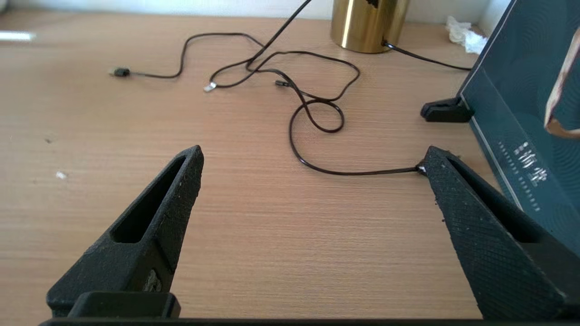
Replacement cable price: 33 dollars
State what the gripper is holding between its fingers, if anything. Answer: Nothing; the fingers are open
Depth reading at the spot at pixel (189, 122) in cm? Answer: 38.5 centimetres
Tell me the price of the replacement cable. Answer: 33 dollars
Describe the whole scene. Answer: A light wooden surface is seen between two black gripper fingers. A thin black cable lies in loose loops across it, with a shiny gold-coloured object near the back. On the right is a dark teal box-like item with pale markings, and a crumpled white scrap lies behind it.
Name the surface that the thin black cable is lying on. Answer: A light wooden tabletop
